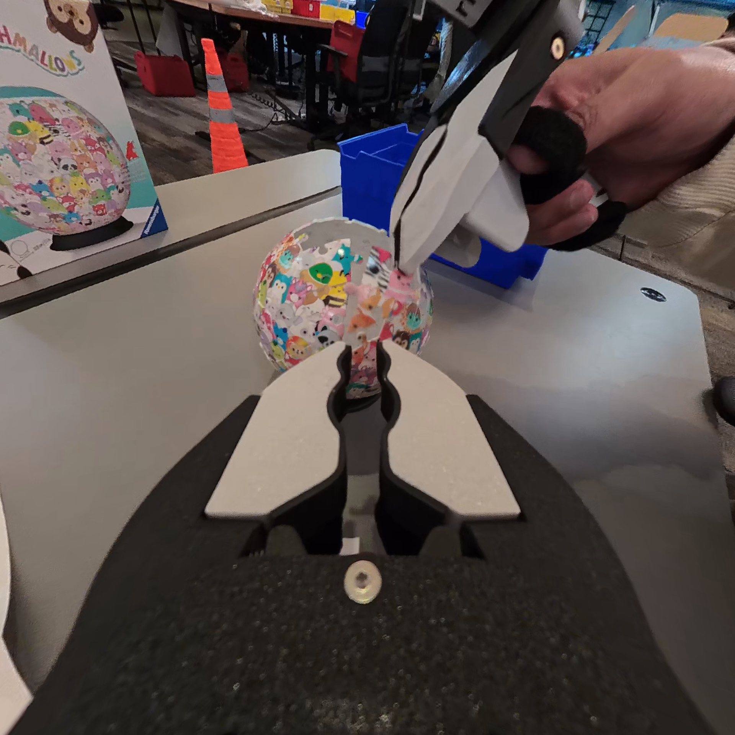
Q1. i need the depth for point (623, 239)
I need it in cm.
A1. 237.5

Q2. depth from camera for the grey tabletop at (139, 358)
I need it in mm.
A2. 261

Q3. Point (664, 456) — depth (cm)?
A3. 27.0

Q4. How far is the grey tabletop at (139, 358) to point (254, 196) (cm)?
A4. 35.0

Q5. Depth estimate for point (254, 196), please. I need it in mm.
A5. 491

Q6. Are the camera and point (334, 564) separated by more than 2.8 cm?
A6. Yes.

